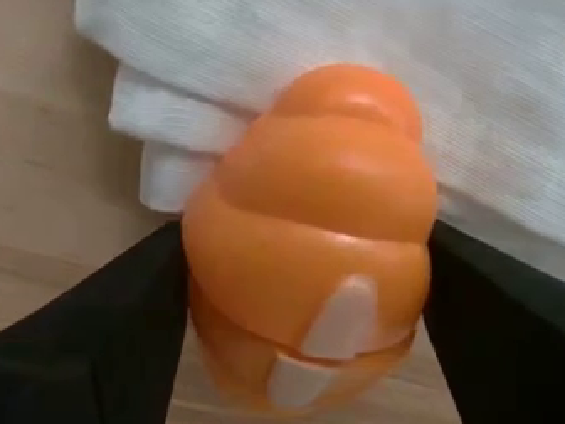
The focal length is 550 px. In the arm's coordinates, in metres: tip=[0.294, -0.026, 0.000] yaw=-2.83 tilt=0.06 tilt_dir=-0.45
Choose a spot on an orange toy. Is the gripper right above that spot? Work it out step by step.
Orange toy: pixel (310, 249)
Going straight down, the gripper lands at: (310, 241)
Gap right in the picture ≈ -0.001 m
Gap up in the picture ≈ 0.012 m
Picture right, in the arm's axes = (cos(yaw), sin(yaw)) = (cos(-2.83), sin(-2.83)) = (-0.952, -0.307)
Picture up, in the arm's axes = (-sin(yaw), cos(yaw)) = (0.307, -0.952)
Move = gap right × picture right + gap up × picture up = -0.001 × (-0.952, -0.307) + 0.012 × (0.307, -0.952) = (0.005, -0.011) m
Target = tip + move = (0.294, -0.026) + (0.005, -0.011) = (0.299, -0.037) m
Length of the move = √(0.005² + (-0.011)²) = 0.012 m
Lined up (within 0.02 m)? 0.012 < 0.02, so yes
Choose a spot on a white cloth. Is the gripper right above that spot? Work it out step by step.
White cloth: pixel (468, 31)
Going straight down, the gripper lands at: (310, 241)
Gap right in the picture ≈ 0.027 m
Gap up in the picture ≈ 0.042 m
Picture right, in the arm's axes = (cos(yaw), sin(yaw)) = (cos(-2.83), sin(-2.83)) = (-0.952, -0.307)
Picture up, in the arm's axes = (-sin(yaw), cos(yaw)) = (0.307, -0.952)
Move = gap right × picture right + gap up × picture up = 0.027 × (-0.952, -0.307) + 0.042 × (0.307, -0.952) = (-0.013, -0.048) m
Target = tip + move = (0.294, -0.026) + (-0.013, -0.048) = (0.281, -0.074) m
Length of the move = √((-0.013)² + (-0.048)²) = 0.050 m
Lined up (within 0.02 m)? 0.050 ≥ 0.02, so no
